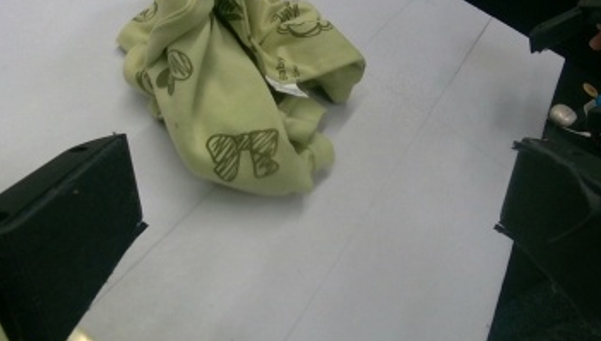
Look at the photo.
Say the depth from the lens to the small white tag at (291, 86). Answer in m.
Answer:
0.262
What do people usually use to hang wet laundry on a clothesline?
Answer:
Clothes pegs
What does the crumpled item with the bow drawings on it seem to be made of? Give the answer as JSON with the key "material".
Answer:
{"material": "fabric"}
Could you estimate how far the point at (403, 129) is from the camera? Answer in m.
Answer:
0.329
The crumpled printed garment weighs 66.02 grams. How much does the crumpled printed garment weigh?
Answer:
The crumpled printed garment weighs 66.02 grams.
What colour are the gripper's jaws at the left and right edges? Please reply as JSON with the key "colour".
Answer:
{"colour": "black"}
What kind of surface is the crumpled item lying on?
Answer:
A flat white tabletop
